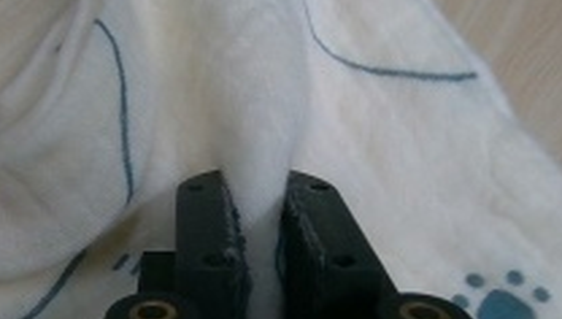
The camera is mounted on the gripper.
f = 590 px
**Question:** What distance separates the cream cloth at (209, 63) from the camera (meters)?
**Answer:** About 0.092 m.

